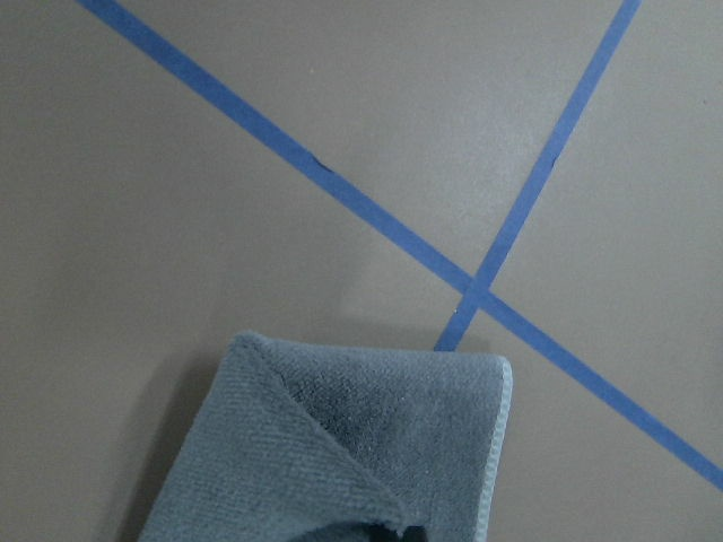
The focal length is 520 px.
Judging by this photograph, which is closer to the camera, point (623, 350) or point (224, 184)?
point (224, 184)

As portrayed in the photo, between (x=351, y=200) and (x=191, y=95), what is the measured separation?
0.260ft

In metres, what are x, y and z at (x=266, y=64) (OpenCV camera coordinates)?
(-0.041, -0.090, 0.226)

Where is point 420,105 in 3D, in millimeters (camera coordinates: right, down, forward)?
(28, -79, 248)

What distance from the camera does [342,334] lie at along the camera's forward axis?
230 mm

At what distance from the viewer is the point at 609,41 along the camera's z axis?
0.286m

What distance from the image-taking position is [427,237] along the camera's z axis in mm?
246

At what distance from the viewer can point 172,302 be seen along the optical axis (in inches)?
8.23

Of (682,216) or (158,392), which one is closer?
(158,392)

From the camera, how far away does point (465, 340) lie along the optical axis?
0.818 feet

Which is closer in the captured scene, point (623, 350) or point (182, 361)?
point (182, 361)

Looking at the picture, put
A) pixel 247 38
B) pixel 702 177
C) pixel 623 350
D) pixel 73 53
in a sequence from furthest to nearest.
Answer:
pixel 702 177, pixel 623 350, pixel 247 38, pixel 73 53

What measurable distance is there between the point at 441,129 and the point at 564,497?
0.193 m

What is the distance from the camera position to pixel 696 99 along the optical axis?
303 millimetres

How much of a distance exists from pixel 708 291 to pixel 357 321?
0.212 metres

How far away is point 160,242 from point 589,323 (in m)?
0.211

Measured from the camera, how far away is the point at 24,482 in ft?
0.625

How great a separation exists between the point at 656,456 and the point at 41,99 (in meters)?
0.336

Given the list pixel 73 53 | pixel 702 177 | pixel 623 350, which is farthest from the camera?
pixel 702 177

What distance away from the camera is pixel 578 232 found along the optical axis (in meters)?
0.273

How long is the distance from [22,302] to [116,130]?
0.074m

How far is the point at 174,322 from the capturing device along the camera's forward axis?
0.209 m

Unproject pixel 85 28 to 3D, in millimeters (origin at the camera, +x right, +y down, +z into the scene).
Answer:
(-108, -96, 204)
